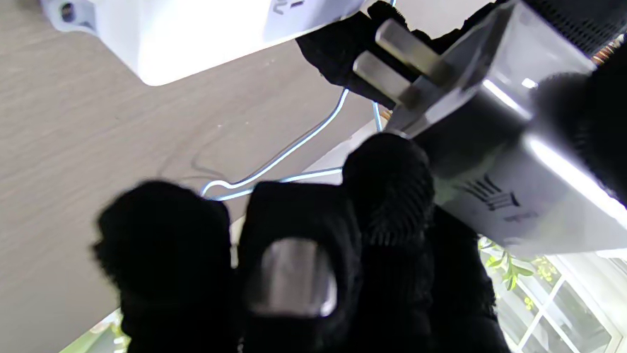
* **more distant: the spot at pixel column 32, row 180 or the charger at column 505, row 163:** spot at pixel column 32, row 180
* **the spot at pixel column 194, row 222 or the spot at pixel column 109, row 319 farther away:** spot at pixel column 109, row 319
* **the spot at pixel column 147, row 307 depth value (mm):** 70
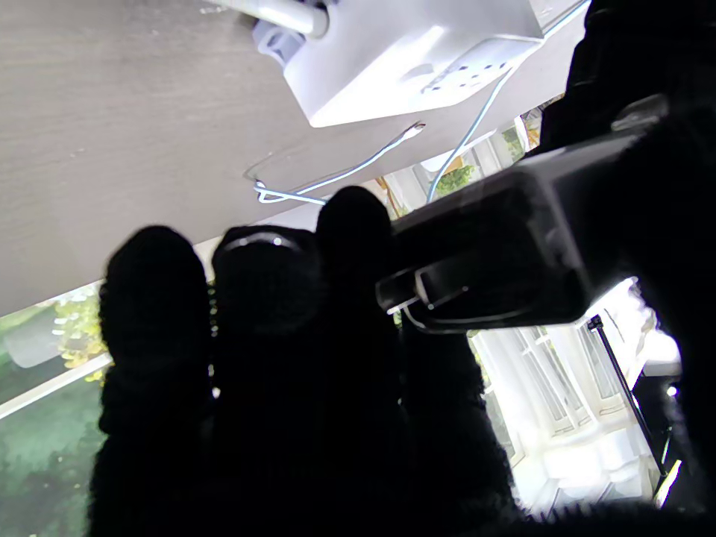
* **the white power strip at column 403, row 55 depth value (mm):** 117
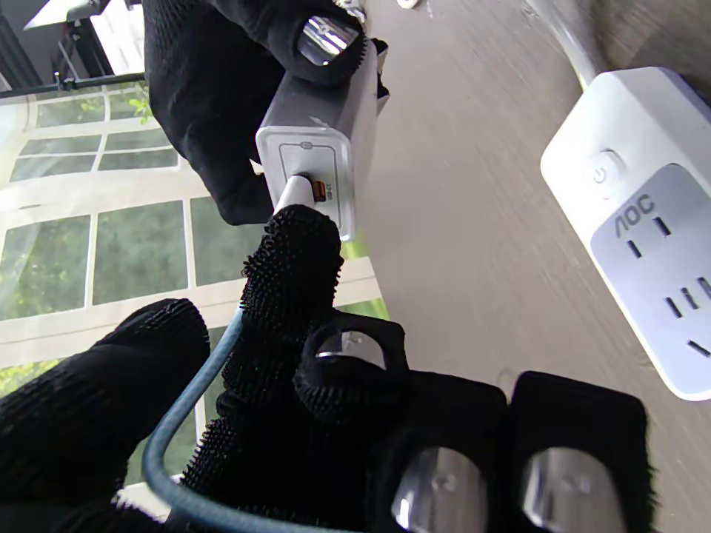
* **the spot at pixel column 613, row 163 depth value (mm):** 147
